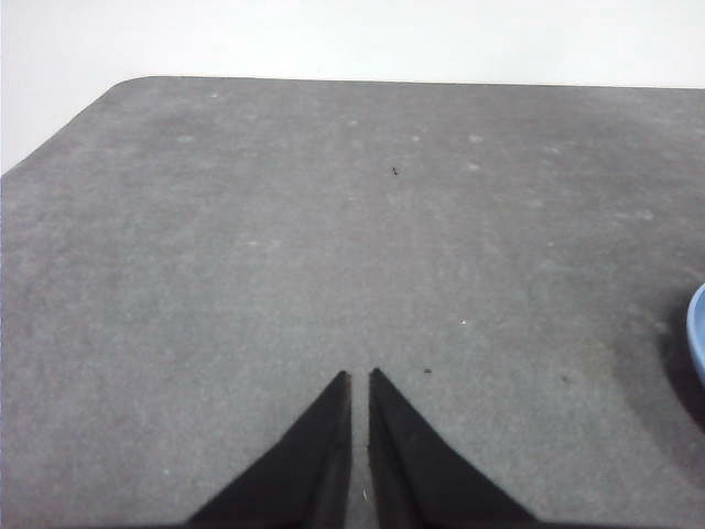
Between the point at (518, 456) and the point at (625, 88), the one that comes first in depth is the point at (518, 456).
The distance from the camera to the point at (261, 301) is 12.3 inches.
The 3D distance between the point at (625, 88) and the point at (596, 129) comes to 7.2 inches.
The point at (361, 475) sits 8.7 inches from the camera.
